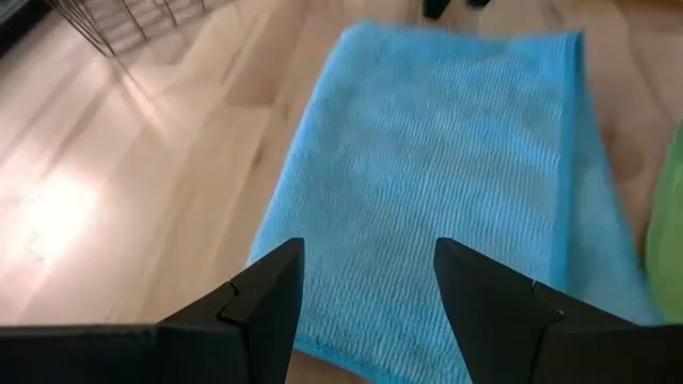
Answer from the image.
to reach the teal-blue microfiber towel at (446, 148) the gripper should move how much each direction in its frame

right: 4.3 cm, up: 1.6 cm, forward: 8.2 cm

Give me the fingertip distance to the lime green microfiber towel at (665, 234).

13.7 cm

